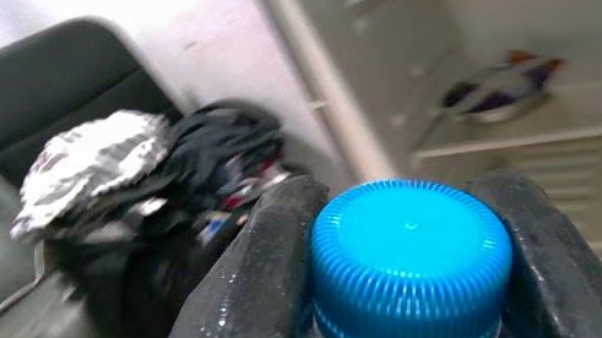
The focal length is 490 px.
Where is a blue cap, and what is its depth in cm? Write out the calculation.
Location: (413, 256)
Endpoints: (313, 279), (508, 279)
Size in pixels = 508 − 313 = 195 px
Real size ≈ 2.7 cm
Depth = focal length × real size / size in pixels = 490 × 2.7 / 195 = 6.8 cm
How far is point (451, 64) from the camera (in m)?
0.76
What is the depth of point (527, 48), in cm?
74.3
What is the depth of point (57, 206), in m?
0.98
